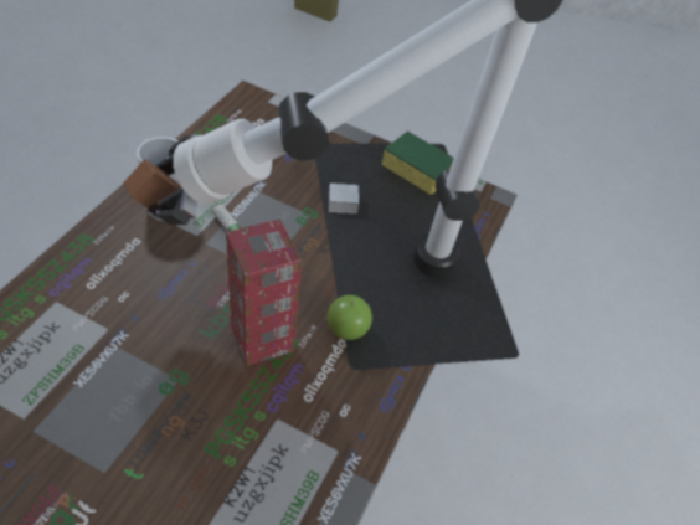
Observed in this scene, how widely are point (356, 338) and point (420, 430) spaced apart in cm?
96.8

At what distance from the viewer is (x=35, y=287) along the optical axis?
2.978ft

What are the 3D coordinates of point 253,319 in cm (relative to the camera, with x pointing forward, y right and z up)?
(78.6, -12.0, -7.1)

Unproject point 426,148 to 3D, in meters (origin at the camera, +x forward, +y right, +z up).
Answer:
(1.144, 0.138, 0.207)

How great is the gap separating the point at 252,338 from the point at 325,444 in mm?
166

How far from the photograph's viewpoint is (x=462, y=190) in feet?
2.865

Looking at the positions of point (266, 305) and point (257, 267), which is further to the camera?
point (266, 305)

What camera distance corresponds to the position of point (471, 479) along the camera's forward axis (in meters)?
1.692

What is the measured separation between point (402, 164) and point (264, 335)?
0.453 metres

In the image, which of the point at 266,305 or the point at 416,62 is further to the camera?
the point at 266,305

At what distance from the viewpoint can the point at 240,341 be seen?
33.96 inches

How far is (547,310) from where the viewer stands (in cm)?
209.6

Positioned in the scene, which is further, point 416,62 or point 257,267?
point 257,267

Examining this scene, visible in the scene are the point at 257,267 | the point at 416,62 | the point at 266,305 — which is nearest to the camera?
the point at 416,62

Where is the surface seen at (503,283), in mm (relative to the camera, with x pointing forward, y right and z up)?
(2150, 525, -72)

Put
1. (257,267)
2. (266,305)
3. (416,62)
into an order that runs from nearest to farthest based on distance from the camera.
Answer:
(416,62) → (257,267) → (266,305)

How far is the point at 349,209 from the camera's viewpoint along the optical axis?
106.5 centimetres

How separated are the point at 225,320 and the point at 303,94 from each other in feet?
1.184

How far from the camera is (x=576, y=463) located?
1.756 m

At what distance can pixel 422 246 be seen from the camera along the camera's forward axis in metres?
0.996

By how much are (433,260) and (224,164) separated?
0.392 m

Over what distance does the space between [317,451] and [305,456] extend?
16 mm

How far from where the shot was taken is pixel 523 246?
7.461ft
